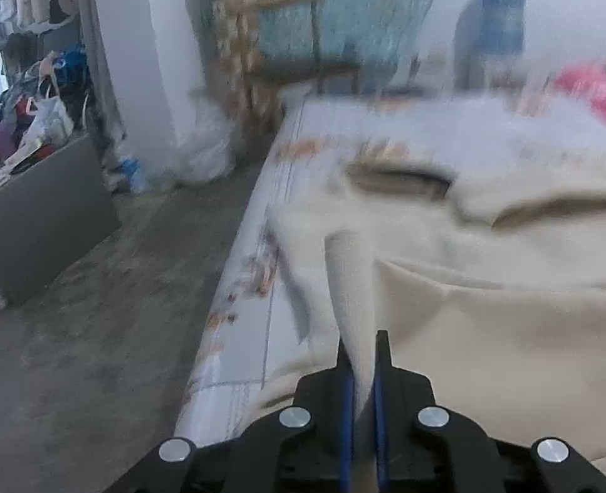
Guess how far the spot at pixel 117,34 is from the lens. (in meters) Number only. 1.390
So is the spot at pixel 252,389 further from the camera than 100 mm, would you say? yes
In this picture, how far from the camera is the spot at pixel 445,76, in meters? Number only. 1.889
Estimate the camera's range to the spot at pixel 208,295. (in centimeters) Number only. 105.0
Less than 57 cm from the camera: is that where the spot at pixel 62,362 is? no
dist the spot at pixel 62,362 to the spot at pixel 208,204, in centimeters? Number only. 80.7
